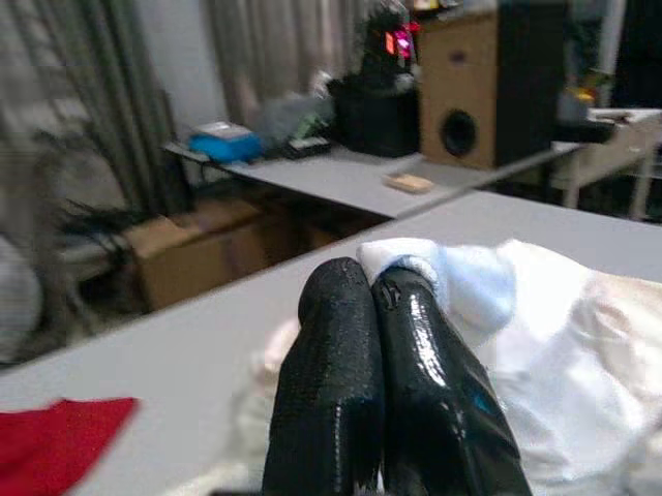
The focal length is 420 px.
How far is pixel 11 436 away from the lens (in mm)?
338

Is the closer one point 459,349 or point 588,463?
point 459,349

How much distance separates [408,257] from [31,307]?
3.614ft

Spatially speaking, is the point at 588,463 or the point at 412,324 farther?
the point at 588,463

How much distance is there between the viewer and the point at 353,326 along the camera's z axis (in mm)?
68

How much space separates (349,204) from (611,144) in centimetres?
74.0

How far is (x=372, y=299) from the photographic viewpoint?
0.258ft

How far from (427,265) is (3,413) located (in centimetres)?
44.9

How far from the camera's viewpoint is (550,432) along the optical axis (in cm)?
21.5

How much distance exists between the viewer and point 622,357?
0.262 m

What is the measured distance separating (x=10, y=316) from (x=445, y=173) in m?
0.997

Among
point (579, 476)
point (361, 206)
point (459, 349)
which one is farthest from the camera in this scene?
point (361, 206)

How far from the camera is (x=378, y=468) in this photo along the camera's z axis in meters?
0.063

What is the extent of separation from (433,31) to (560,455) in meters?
0.881

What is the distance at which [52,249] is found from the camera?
0.977 m

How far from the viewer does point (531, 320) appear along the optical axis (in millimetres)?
251

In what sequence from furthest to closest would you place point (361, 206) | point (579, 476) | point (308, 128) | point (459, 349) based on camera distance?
point (308, 128) > point (361, 206) > point (579, 476) > point (459, 349)

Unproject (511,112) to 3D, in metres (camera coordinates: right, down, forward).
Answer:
(0.366, -0.280, 0.854)

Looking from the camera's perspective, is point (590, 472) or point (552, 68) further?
point (552, 68)

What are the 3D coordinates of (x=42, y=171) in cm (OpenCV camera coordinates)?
(-64.7, -17.2, 92.5)

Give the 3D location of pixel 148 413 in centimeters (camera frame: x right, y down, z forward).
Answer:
(-15.9, 14.3, 35.8)

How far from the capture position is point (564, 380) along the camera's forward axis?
236mm

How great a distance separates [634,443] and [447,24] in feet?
2.801
